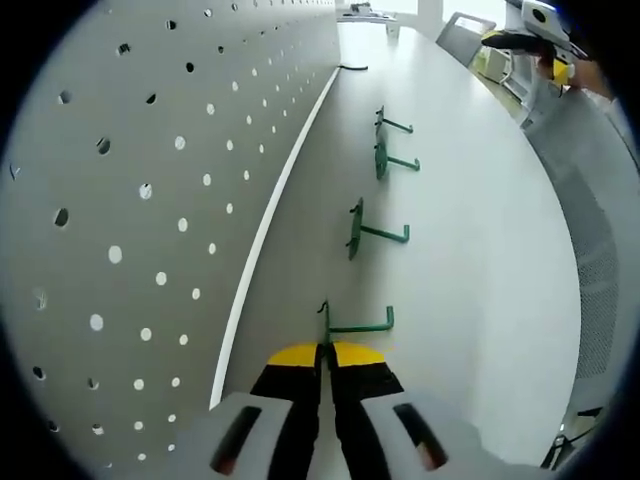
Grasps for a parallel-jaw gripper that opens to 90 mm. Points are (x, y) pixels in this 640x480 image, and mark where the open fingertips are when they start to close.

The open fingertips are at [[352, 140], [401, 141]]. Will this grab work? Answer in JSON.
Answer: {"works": false, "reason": "misses"}

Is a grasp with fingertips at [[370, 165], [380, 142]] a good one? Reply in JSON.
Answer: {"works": false, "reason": "slips"}

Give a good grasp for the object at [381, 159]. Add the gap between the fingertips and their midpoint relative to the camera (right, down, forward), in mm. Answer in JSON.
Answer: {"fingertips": [[363, 161], [396, 163]], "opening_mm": 30, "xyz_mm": [52, -75, 177]}

